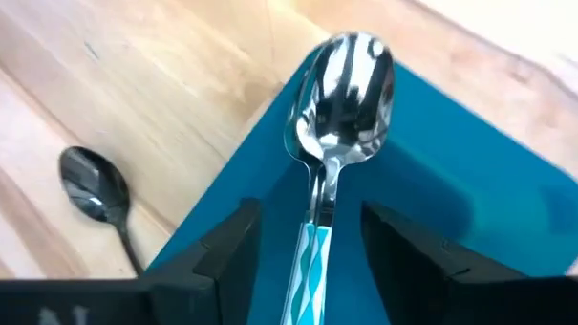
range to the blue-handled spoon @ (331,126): 5.0 inches.
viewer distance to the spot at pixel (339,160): 5.2 inches.
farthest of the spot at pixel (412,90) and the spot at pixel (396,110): The spot at pixel (396,110).
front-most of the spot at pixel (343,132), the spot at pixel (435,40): The spot at pixel (343,132).
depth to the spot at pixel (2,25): 9.5 inches.
